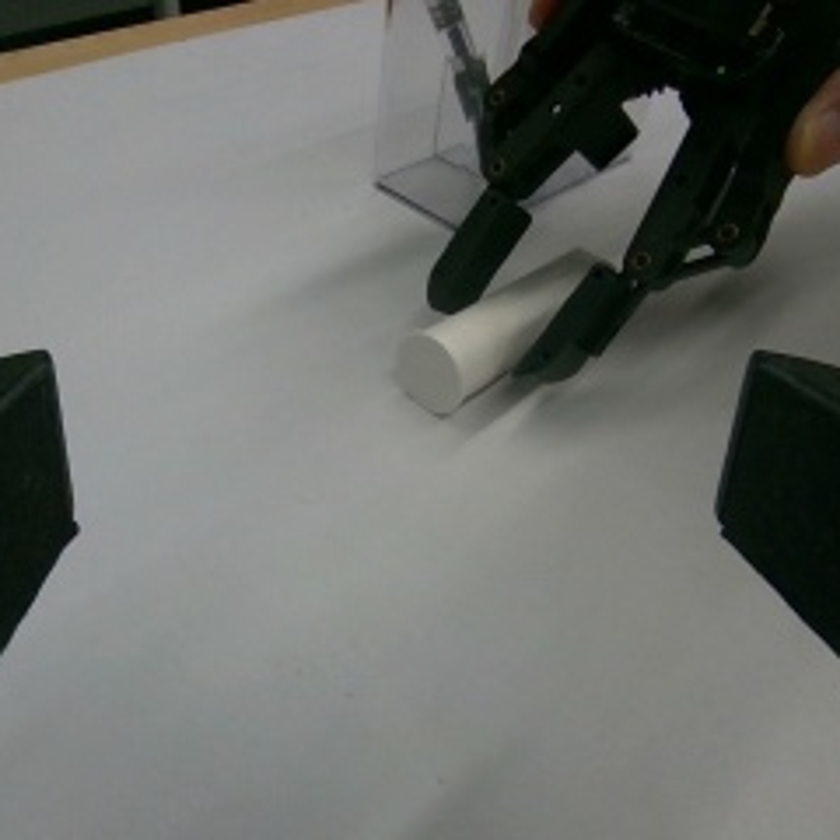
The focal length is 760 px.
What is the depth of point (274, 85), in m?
0.43
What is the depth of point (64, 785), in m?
0.16
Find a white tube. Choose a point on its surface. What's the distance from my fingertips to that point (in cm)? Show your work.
Where the fingertips would meet: at (407, 434), depth: about 11.2 cm
White tube: at (467, 351), depth: about 23.0 cm
Ahead = object depth - fingertip depth = 23.0 - 11.2 = 11.8 cm
Right of the fingertips: about 2.9 cm
Down from the fingertips: about -2.3 cm
Straight-line distance = sqrt(ahead^2 + right^2 + down^2) = sqrt(11.8^2 + 2.9^2 + (-2.3)^2) = 12.4 cm
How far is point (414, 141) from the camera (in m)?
0.32
